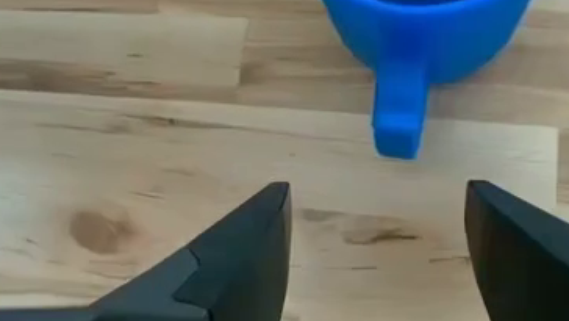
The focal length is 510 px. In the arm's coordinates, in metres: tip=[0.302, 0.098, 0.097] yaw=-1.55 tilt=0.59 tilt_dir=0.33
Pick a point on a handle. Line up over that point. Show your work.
Handle: at (400, 111)
Spot straight below the gripper: (415, 211)
Error right in the image ≈ 0.001 m
Error up in the image ≈ 0.028 m
Image right, in the arm's axes = (cos(yaw), sin(yaw)) = (cos(-1.55), sin(-1.55)) = (0.021, -1.000)
Image up, in the arm's axes = (-sin(yaw), cos(yaw)) = (1.000, 0.021)
Move = error right · image right + error up · image up = 0.001 · (0.021, -1.000) + 0.028 · (1.000, 0.021) = (0.028, 0.000) m
New position = tip + move = (0.302, 0.098) + (0.028, 0.000) = (0.330, 0.098) m
Length of the move = √(0.028² + 0.000²) = 0.028 m
Lined up to begin with (within 0.02 m)? 0.028 ≥ 0.02, so no
